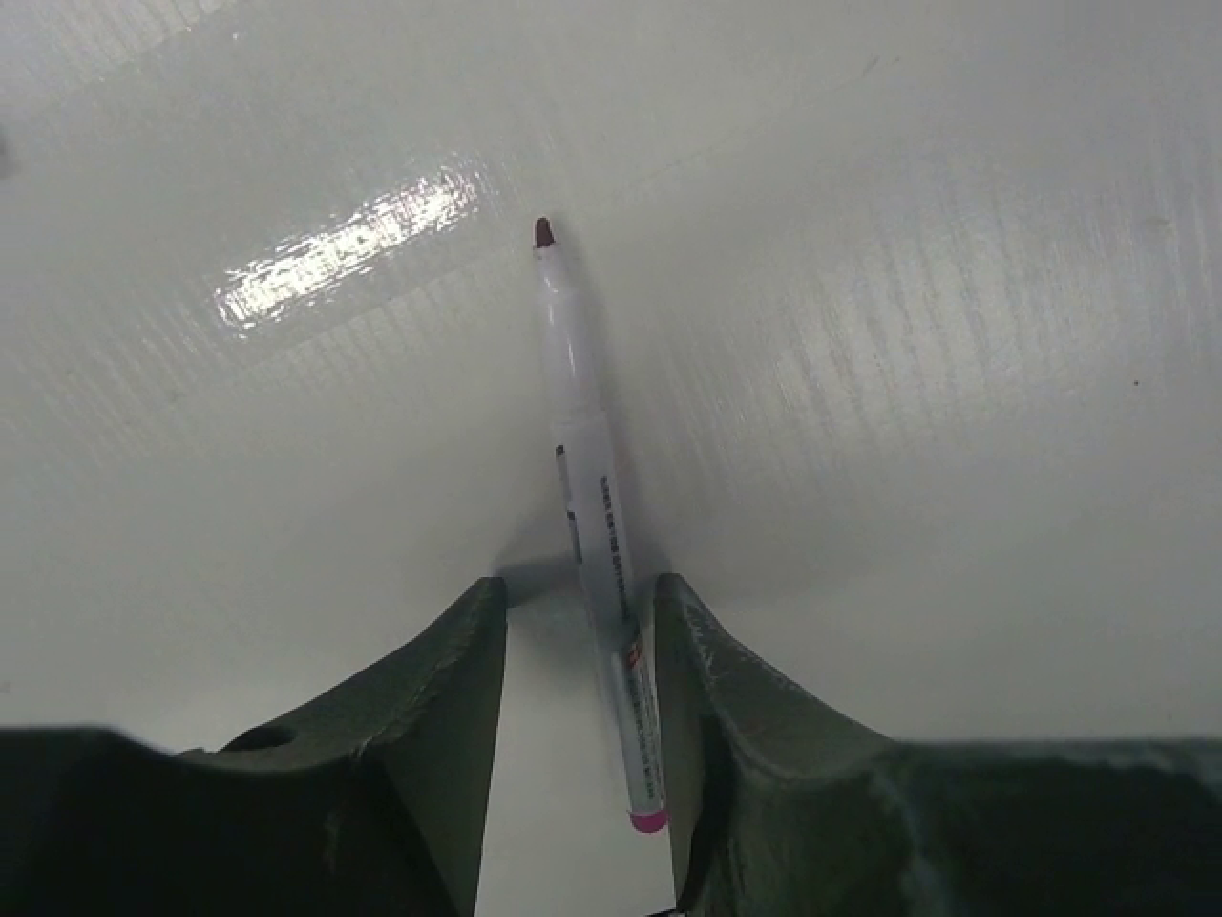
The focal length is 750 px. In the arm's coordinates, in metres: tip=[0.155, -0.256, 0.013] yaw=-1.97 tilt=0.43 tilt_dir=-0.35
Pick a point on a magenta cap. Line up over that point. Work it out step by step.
Magenta cap: at (652, 822)
Going straight down, the gripper lands at: (579, 590)
Offset right in the picture ~ 0.015 m
Offset up in the picture ~ -0.064 m
Picture right, in the arm's axes = (cos(yaw), sin(yaw)) = (cos(-1.97), sin(-1.97)) = (-0.389, -0.921)
Picture up, in the arm's axes = (-sin(yaw), cos(yaw)) = (0.921, -0.389)
Move = offset right * picture right + offset up * picture up = 0.015 * (-0.389, -0.921) + (-0.064) * (0.921, -0.389) = (-0.065, 0.011) m
Target = tip + move = (0.155, -0.256) + (-0.065, 0.011) = (0.090, -0.245) m
Length of the move = sqrt((-0.065)**2 + 0.011**2) = 0.066 m
Lined up already (within 0.02 m)? 0.066 >= 0.02, so no
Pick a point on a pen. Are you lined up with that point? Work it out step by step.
Pen: at (579, 421)
Going straight down, the gripper lands at: (579, 590)
Offset right in the picture ~ 0.000 m
Offset up in the picture ~ 0.036 m
Picture right, in the arm's axes = (cos(yaw), sin(yaw)) = (cos(-1.97), sin(-1.97)) = (-0.389, -0.921)
Picture up, in the arm's axes = (-sin(yaw), cos(yaw)) = (0.921, -0.389)
Move = offset right * picture right + offset up * picture up = 0.000 * (-0.389, -0.921) + 0.036 * (0.921, -0.389) = (0.033, -0.014) m
Target = tip + move = (0.155, -0.256) + (0.033, -0.014) = (0.188, -0.270) m
Length of the move = sqrt(0.033**2 + (-0.014)**2) = 0.036 m
Lined up (within 0.02 m)? 0.036 >= 0.02, so no
